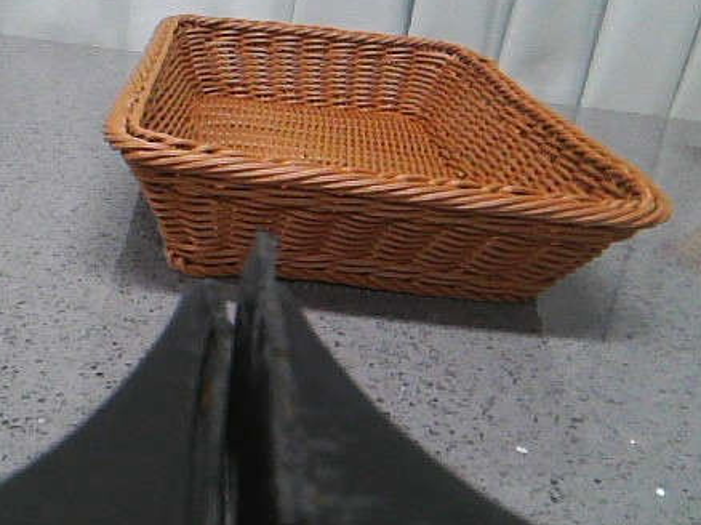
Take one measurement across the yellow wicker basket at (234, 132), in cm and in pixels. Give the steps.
Actual span ~ 23.9 cm
Edge pixels: (106, 137), (653, 184)
Apparent span = sqrt((653 - 106)**2 + (184 - 137)**2) = 549 px
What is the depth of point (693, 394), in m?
0.315
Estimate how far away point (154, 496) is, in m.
0.063
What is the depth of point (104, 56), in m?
0.752
